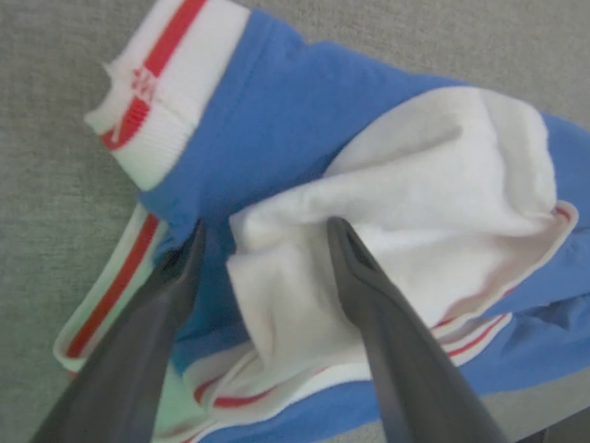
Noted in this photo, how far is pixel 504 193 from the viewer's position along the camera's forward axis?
0.119 meters

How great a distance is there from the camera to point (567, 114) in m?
0.167

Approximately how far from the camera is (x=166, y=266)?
0.274 ft

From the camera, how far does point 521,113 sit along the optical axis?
4.53 inches

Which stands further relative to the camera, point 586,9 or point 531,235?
point 586,9

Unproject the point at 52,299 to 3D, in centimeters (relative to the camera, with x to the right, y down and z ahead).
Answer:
(-7.6, 2.5, 8.9)

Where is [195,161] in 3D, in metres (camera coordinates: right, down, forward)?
(-0.027, -0.016, 0.082)

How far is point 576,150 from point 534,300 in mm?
71

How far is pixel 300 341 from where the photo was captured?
0.288 ft

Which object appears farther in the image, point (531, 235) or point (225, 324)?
point (531, 235)

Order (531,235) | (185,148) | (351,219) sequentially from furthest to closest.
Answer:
(531,235) > (351,219) > (185,148)

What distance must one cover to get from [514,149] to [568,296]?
84mm

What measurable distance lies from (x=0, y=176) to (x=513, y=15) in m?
0.207

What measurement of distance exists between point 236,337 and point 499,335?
11.9cm

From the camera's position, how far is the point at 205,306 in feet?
0.328

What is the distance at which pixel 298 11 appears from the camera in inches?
4.07

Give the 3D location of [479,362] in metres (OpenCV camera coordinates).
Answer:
(0.082, 0.062, 0.151)

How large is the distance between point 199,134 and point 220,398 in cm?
7.9

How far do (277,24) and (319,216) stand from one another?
0.182ft

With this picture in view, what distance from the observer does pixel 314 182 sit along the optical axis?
0.305ft

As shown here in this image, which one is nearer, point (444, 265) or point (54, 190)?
point (54, 190)

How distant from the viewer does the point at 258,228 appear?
9.0 centimetres

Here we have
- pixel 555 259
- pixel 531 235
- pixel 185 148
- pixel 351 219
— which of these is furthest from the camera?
pixel 555 259
